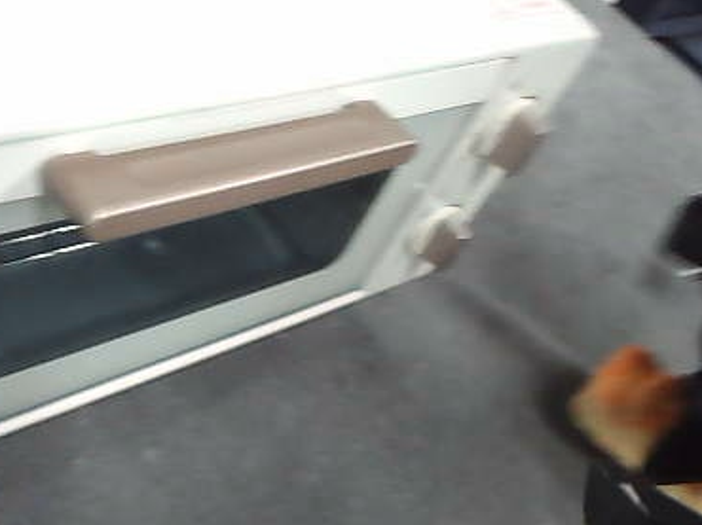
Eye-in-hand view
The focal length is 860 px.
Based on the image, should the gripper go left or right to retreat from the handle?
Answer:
right
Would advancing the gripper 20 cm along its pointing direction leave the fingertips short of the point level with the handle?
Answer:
no
